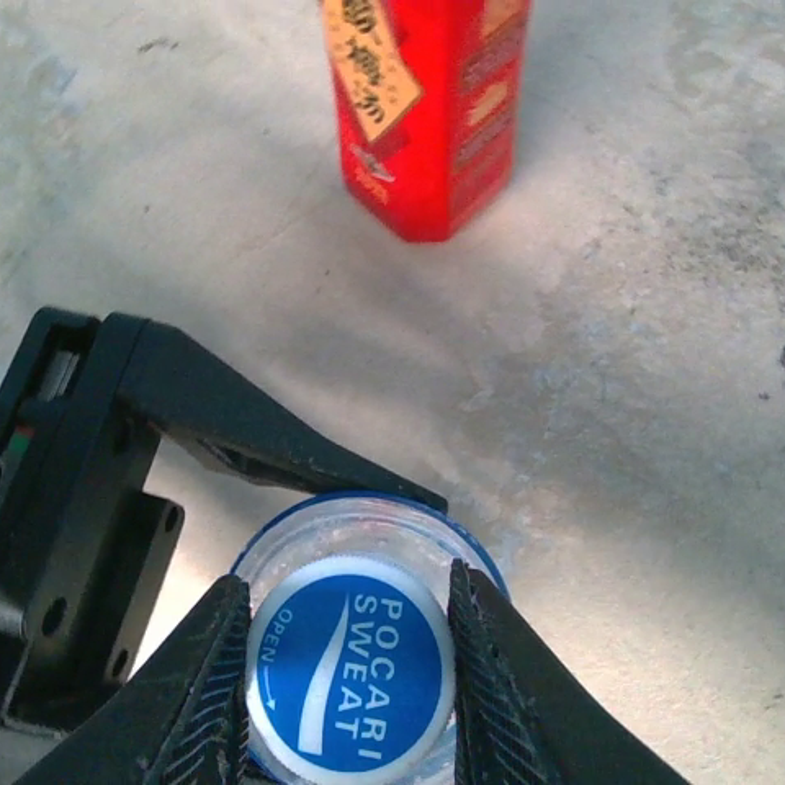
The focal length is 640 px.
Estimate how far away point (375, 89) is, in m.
0.201
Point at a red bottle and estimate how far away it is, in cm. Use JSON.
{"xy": [426, 115], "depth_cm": 19.7}
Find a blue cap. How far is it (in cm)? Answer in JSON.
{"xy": [352, 676], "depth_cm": 8.8}
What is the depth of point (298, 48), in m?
0.316
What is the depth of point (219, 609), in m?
0.080
